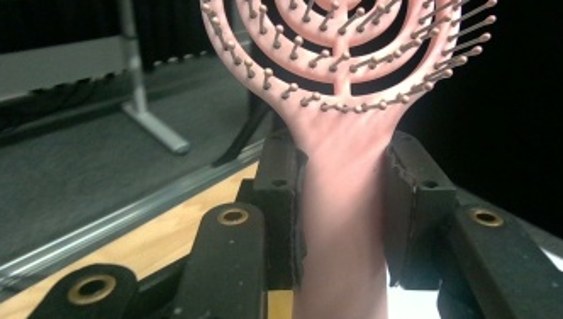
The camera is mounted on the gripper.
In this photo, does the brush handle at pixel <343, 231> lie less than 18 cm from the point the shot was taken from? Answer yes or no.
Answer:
Yes.
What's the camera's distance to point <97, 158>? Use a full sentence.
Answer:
Along the camera's viewing axis, point <97, 158> is 161 cm out.
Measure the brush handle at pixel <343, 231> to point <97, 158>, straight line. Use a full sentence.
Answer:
The actual distance between the brush handle at pixel <343, 231> and point <97, 158> is close to 171 cm.
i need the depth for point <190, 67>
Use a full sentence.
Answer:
In this image, the depth of point <190, 67> is roughly 244 cm.
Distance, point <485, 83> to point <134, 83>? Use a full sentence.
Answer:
The 3D distance between point <485, 83> and point <134, 83> comes to 154 cm.
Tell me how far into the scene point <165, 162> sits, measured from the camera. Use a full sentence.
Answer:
The camera depth at point <165, 162> is 162 cm.
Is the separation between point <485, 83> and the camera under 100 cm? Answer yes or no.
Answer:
Yes.
